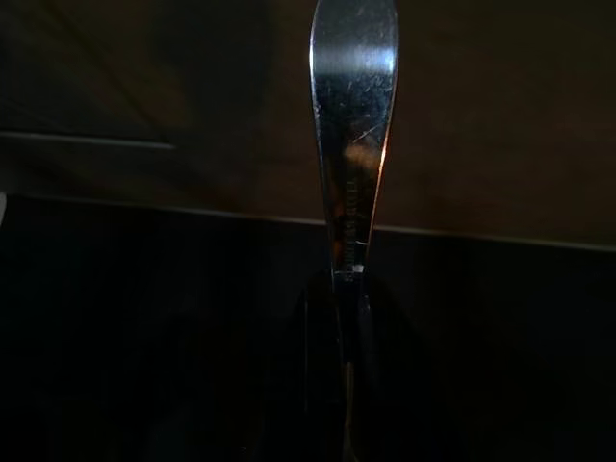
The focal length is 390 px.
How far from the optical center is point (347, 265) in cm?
8.7

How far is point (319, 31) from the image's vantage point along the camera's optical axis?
72mm

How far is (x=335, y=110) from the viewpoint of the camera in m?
0.074

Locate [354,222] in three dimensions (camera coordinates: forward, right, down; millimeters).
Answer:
(81, 10, 0)

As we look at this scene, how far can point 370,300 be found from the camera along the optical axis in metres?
0.087

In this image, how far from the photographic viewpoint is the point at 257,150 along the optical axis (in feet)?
1.234

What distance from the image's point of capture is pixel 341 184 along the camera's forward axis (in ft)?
0.257

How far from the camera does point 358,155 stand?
0.077m

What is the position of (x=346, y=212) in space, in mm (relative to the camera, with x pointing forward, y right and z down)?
(80, 8, -2)

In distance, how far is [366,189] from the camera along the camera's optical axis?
79mm

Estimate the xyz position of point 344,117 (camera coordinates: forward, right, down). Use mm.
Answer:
(74, 7, -20)

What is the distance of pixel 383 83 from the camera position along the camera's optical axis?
0.073 m
